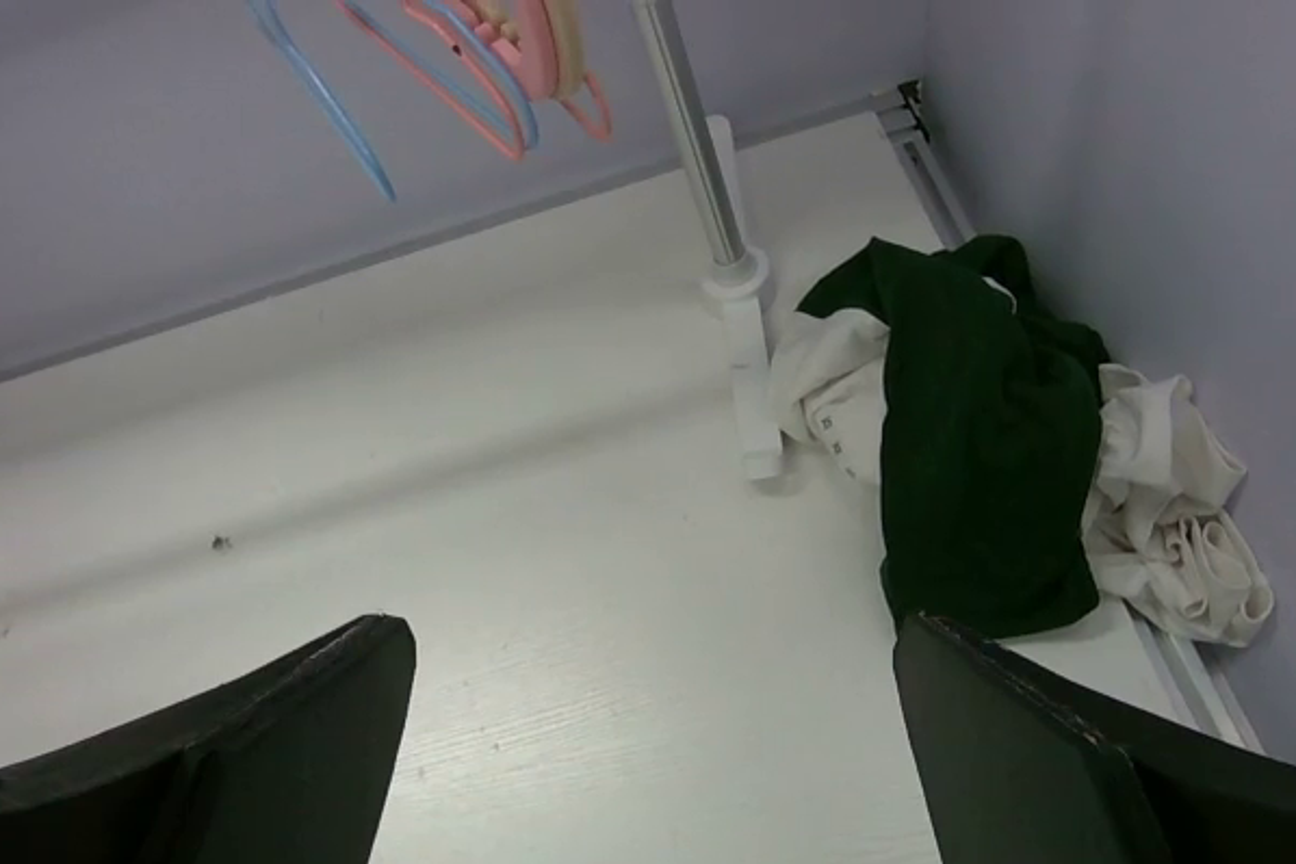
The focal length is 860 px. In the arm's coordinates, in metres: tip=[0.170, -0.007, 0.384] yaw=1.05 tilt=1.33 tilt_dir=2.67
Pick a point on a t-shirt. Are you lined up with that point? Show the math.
T-shirt: pixel (982, 457)
Where the gripper would land if lowered straight down: (797, 854)
Offset right in the image ≈ 0.122 m
Offset up in the image ≈ 0.197 m
Image right, in the arm's axes = (cos(yaw), sin(yaw)) = (cos(1.05), sin(1.05)) = (0.498, 0.867)
Image up, in the arm's axes = (-sin(yaw), cos(yaw)) = (-0.867, 0.498)
Move = offset right × image right + offset up × image up = 0.122 × (0.498, 0.867) + 0.197 × (-0.867, 0.498) = (-0.110, 0.204) m
Target = tip + move = (0.170, -0.007) + (-0.110, 0.204) = (0.060, 0.197) m
Length of the move = √((-0.110)² + 0.204²) = 0.232 m
Lined up (within 0.02 m)? 0.232 ≥ 0.02, so no
